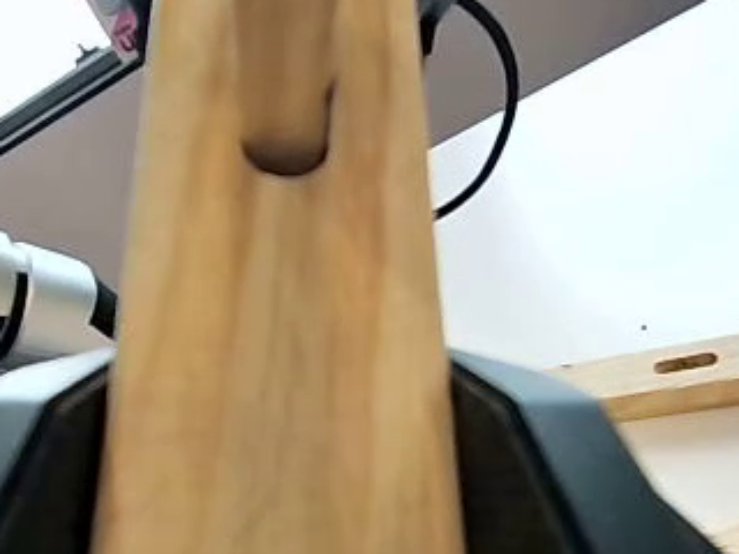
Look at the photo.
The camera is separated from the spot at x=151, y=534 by 7 centimeters.
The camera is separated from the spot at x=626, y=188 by 61 centimeters.
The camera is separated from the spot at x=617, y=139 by 68 centimeters.
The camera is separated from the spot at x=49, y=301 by 34 centimeters.
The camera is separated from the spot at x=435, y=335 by 9 centimeters.
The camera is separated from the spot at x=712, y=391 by 38 centimeters.
